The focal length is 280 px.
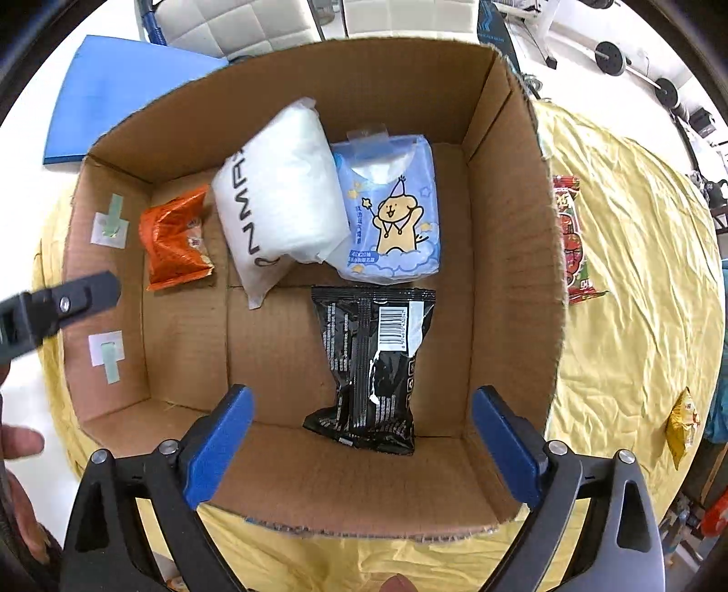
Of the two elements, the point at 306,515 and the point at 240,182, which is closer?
the point at 306,515

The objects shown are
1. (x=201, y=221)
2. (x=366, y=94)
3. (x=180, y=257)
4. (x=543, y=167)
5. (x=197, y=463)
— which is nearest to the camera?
(x=197, y=463)

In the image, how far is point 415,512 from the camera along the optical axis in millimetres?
109

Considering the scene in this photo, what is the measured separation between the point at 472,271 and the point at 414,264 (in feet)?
0.189

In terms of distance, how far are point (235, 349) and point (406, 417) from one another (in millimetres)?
139

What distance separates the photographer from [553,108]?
181 millimetres

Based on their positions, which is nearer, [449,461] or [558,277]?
[558,277]

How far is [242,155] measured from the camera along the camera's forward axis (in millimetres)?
143

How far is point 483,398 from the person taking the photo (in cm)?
9.8

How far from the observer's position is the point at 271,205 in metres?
0.137

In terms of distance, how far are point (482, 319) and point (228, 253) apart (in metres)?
0.196

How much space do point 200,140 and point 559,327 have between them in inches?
10.15

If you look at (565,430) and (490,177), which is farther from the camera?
(565,430)

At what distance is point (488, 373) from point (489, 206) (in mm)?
100

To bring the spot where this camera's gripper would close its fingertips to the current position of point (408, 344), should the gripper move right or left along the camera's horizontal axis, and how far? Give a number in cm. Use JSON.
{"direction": "right", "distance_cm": 2.6}

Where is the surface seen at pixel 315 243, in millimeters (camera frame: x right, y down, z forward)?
(-25, -32, 140)

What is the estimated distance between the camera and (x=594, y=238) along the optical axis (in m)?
0.181

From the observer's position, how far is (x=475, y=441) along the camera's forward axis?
0.515ft

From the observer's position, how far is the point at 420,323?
6.86 inches

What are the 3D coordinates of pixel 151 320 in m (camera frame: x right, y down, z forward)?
(-0.207, 0.015, 0.215)

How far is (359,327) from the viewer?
17.5 centimetres

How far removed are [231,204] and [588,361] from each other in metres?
0.298

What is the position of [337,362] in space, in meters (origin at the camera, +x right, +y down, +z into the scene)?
(-0.017, 0.036, 0.176)

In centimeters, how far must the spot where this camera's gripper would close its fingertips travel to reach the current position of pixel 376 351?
4.6

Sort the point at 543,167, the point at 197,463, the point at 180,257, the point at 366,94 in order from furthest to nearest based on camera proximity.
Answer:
the point at 180,257 > the point at 366,94 > the point at 543,167 > the point at 197,463

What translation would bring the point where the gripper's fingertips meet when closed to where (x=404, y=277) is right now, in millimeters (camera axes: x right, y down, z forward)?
(21, -52, 27)

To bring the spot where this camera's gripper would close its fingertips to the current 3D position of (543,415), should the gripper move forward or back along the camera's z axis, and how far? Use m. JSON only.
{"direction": "back", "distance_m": 0.039}
